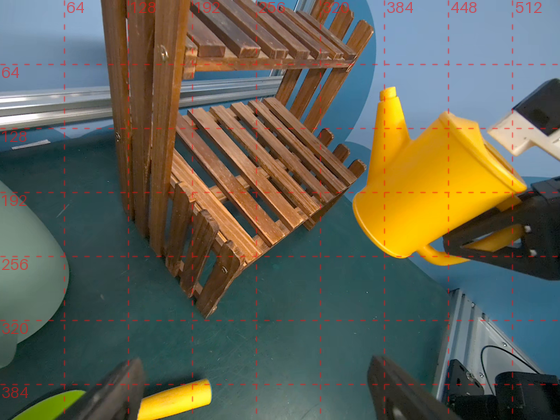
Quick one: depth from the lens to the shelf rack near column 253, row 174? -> 27.9cm.
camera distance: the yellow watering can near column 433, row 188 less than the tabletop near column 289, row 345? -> Yes.
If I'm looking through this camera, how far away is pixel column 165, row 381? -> 24.9cm.
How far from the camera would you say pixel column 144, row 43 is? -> 15.8cm.
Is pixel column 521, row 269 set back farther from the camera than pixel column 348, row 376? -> No.
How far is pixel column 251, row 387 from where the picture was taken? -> 28.9cm.
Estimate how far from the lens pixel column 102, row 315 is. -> 25.3cm.
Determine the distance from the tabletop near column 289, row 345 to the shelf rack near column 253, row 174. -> 23.8cm.
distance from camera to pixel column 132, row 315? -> 26.7cm.
